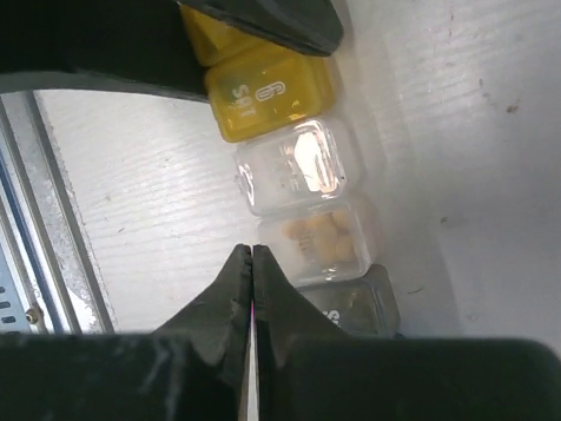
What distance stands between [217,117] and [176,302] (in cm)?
10.8

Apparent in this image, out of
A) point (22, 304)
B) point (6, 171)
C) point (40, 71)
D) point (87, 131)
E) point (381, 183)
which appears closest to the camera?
point (40, 71)

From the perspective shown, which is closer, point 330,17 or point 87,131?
point 330,17

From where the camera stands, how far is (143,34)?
0.15 metres

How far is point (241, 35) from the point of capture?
157 millimetres

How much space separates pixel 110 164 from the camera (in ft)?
0.75

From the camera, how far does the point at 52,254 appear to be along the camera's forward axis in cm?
27.6

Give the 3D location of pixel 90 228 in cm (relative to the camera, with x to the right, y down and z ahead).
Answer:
(-10.5, 1.0, 24.7)

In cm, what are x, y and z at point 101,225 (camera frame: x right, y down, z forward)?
(-9.6, 0.8, 24.3)

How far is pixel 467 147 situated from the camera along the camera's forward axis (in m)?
0.16

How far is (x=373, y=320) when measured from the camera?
16.3 cm

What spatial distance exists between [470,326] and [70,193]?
0.21 m

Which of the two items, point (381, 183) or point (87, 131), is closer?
point (381, 183)

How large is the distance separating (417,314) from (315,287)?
0.137 feet

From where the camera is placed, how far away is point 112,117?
0.727 feet

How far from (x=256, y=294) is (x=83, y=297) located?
20.3 centimetres

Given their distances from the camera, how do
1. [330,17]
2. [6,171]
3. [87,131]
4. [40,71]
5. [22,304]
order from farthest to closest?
[22,304], [6,171], [87,131], [330,17], [40,71]

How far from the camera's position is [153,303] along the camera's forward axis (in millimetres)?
240

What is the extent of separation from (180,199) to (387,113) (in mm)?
103

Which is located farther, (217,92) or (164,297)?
(164,297)

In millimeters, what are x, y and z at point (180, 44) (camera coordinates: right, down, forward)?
(-36, -60, 161)

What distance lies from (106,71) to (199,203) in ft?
0.28

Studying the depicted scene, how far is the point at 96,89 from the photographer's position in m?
0.14
